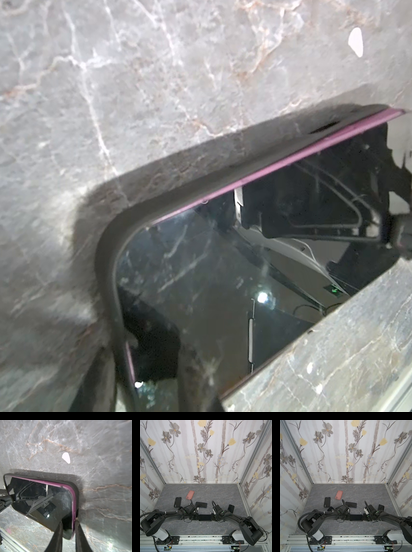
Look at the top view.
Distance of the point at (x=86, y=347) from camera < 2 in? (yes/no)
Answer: no
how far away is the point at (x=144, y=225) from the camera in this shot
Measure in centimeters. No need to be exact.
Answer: 8 cm
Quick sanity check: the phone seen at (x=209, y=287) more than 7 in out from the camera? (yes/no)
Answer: no
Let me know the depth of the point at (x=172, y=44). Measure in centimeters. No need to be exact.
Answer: 9 cm
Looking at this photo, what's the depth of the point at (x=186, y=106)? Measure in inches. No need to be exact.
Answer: 4 in
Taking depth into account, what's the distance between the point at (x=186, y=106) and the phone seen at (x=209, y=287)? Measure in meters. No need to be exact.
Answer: 0.05 m
